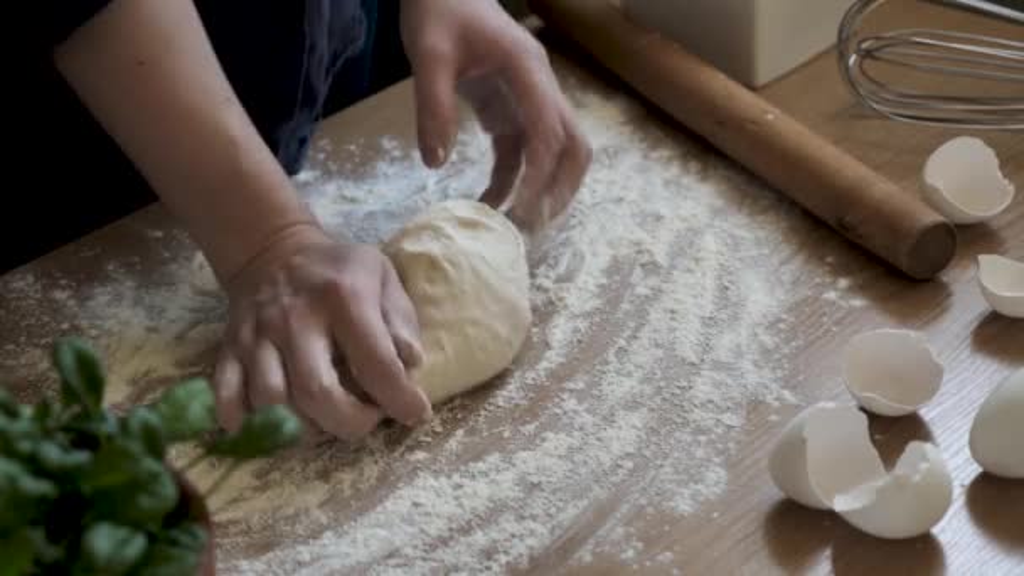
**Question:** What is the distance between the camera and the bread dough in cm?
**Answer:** Its depth is about 102 cm.

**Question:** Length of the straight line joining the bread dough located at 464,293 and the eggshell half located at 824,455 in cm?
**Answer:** About 21 cm apart.

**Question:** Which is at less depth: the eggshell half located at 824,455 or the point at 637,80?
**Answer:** The eggshell half located at 824,455 is nearer the lens.

